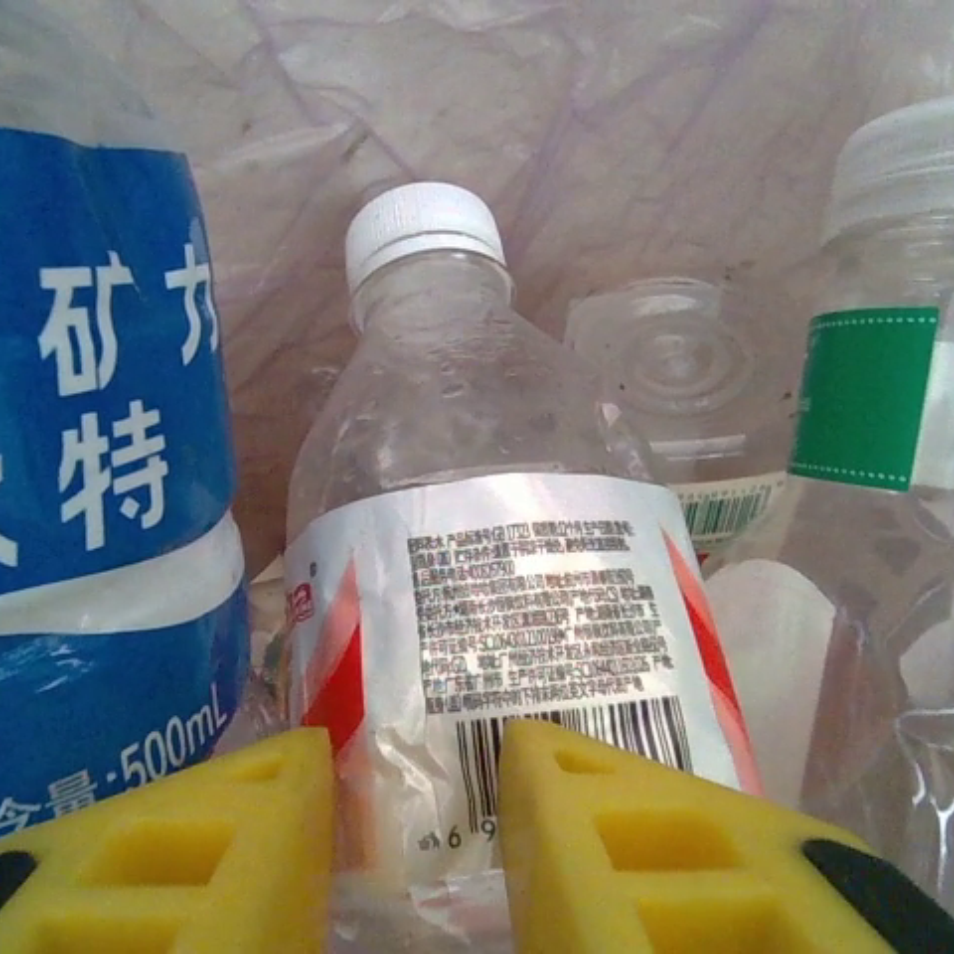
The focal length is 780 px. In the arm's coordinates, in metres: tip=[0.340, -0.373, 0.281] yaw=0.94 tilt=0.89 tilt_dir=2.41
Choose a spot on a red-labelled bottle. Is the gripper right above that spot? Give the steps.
Red-labelled bottle: pixel (521, 617)
Spot straight below the gripper: (413, 766)
Gap right in the image ≈ 0.013 m
Gap up in the image ≈ 0.017 m
Image right, in the arm's axes = (cos(yaw), sin(yaw)) = (cos(0.94), sin(0.94)) = (0.590, 0.808)
Image up, in the arm's axes = (-sin(yaw), cos(yaw)) = (-0.808, 0.590)
Move = gap right * image right + gap up * image up = 0.013 * (0.590, 0.808) + 0.017 * (-0.808, 0.590) = (-0.006, 0.021) m
Goal = tip + move = (0.340, -0.373) + (-0.006, 0.021) = (0.334, -0.352) m
Length of the move = sqrt((-0.006)^2 + 0.021^2) = 0.022 m
Lined up (within 0.02 m)? 0.022 >= 0.02, so no
